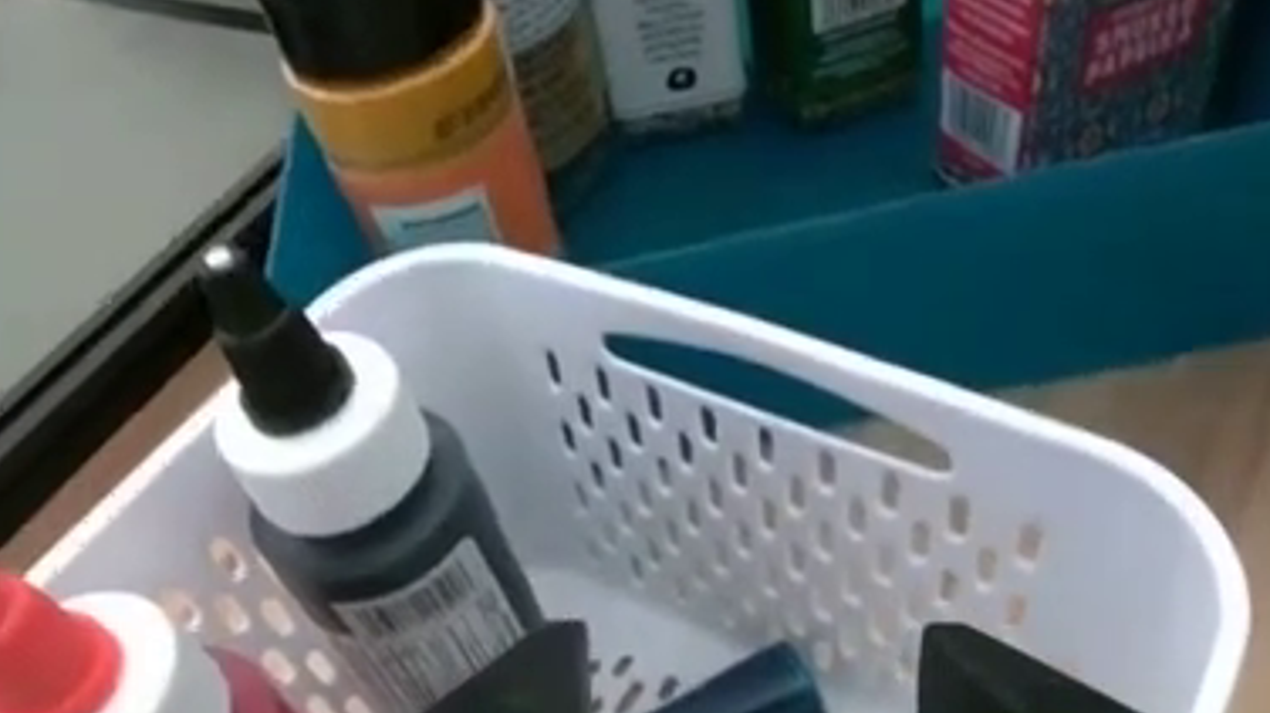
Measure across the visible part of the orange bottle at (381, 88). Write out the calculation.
Real size ≈ 4.4 cm
Endpoints: (305, 118), (501, 44)
Apparent size = √((501 − 305)² + (118 − 44)²) = 210 px
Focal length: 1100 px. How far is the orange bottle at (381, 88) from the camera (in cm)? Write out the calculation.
Distance from the camera = focal length × real size / apparent size = 1100 × 4.4 / 210 = 23.0 cm
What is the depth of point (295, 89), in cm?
22.9
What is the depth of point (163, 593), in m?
0.174
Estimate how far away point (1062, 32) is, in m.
0.248
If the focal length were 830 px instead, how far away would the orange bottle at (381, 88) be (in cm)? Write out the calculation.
Distance from the camera = focal length × real size / apparent size = 830 × 4.4 / 210 = 17.4 cm
